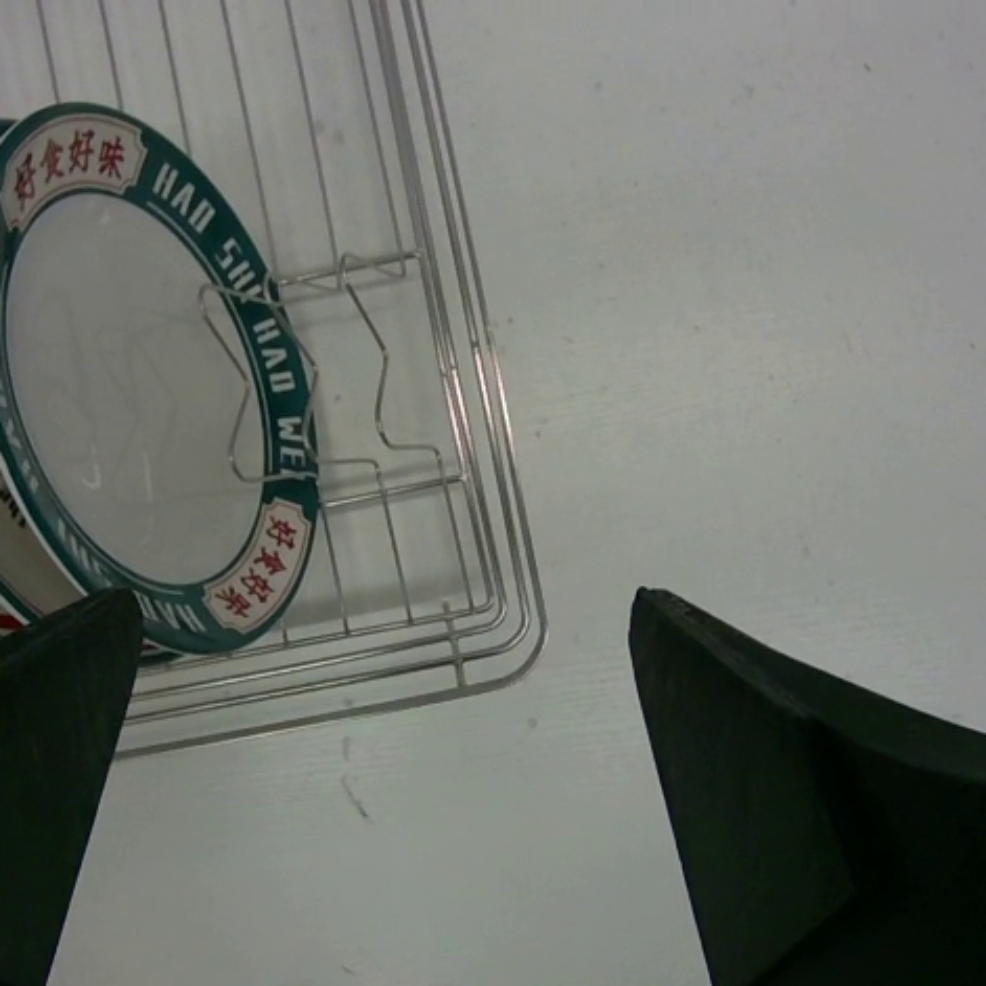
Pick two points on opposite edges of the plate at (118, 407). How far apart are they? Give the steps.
Physical size ≈ 18.4 cm
Edges: (41, 112), (237, 645)
Size in the image = √((237 - 41)² + (645 - 112)²) = 568 px
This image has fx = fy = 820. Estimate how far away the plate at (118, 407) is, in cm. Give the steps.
Depth = focal length · physical size / size in the image = 820 · 18.4 / 568 = 26.6 cm
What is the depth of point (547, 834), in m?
0.40
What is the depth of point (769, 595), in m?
0.40
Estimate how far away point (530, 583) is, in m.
0.40
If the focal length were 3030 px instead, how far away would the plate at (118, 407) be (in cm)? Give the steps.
Depth = focal length · physical size / size in the image = 3030 · 18.4 / 568 = 98.2 cm
